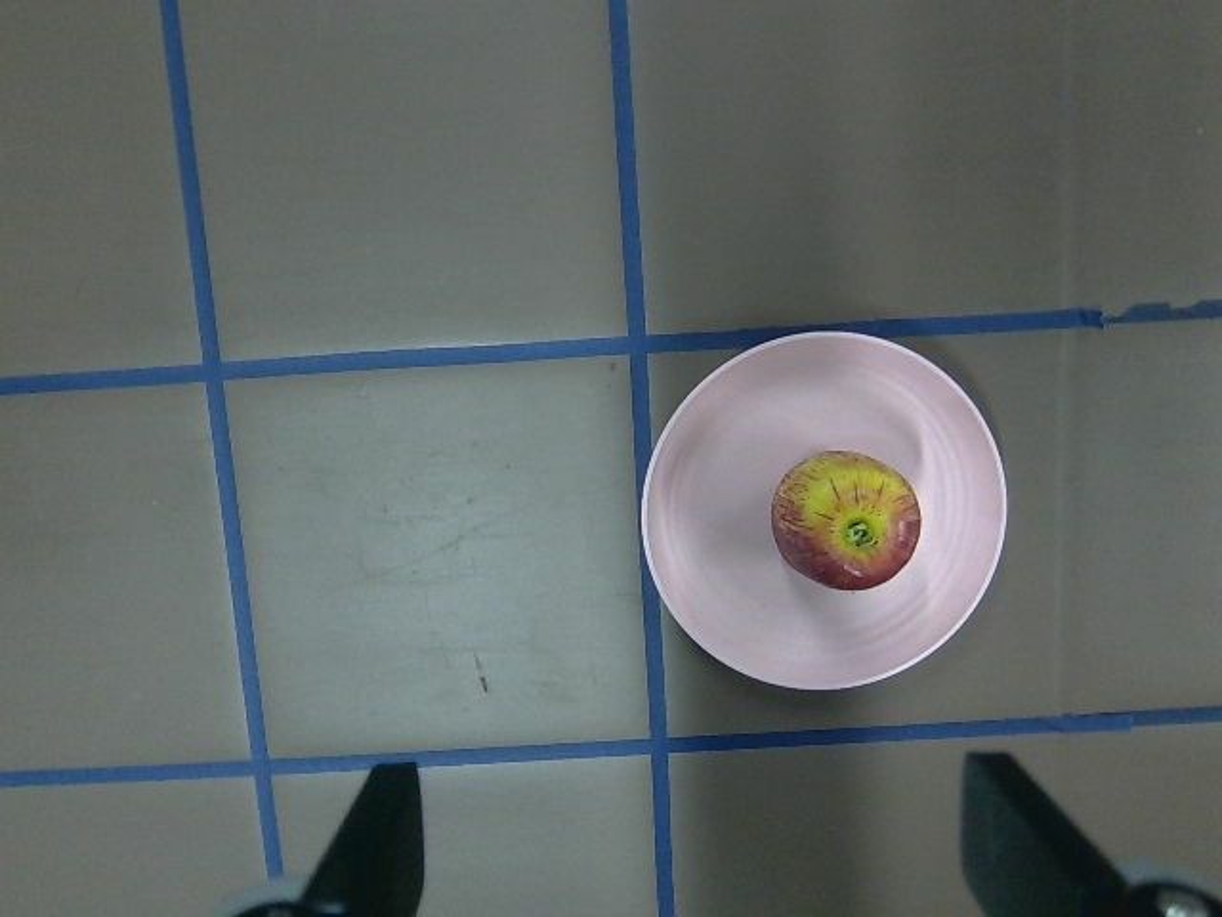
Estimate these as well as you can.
[request] So how far is the plate at (724, 574) from the apple at (846, 520) (millimeters)?
[reply] 96 mm
[request] More than 400 mm wide: is that true of the plate at (724, 574)? Return a boolean.
[reply] False
[request] Could you estimate how far the plate at (724, 574) is from the camera (millimeters)?
[reply] 509 mm
